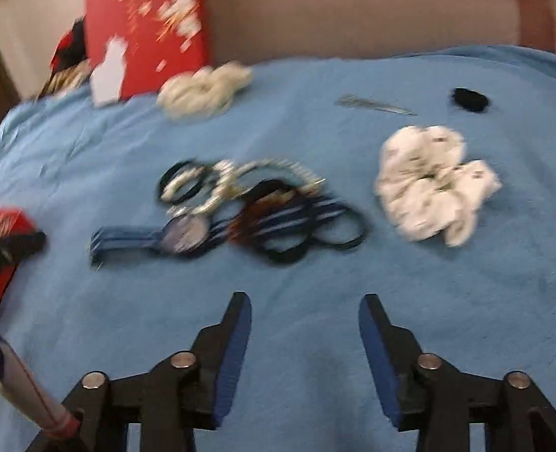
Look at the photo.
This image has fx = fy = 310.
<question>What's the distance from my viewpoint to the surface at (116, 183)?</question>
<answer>29.8 centimeters</answer>
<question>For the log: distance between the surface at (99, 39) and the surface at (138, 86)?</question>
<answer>12.9 centimeters</answer>
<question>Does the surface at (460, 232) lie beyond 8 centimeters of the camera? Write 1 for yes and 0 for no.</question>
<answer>1</answer>
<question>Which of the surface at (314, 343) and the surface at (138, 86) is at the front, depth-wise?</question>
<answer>The surface at (314, 343)</answer>
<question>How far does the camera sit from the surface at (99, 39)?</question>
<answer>40.9 centimeters</answer>
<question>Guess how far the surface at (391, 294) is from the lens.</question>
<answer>17.3 centimeters</answer>
